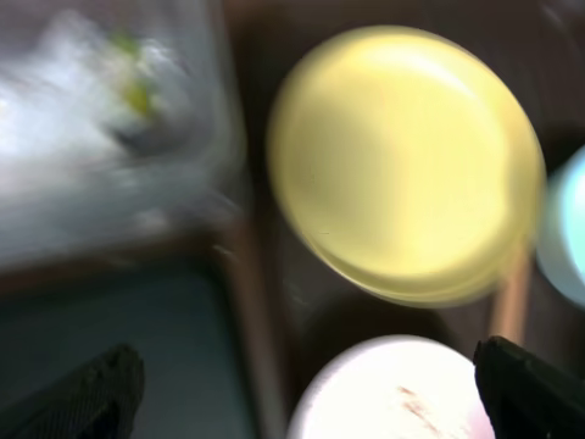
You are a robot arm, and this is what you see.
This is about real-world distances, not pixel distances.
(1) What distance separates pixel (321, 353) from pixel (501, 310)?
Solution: I'd say 12.8 cm.
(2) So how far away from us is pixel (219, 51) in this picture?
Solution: 27.5 cm, roughly.
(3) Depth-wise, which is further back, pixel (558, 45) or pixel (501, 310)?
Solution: The farther one is pixel (558, 45).
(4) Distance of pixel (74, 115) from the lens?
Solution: 22.9 cm, roughly.
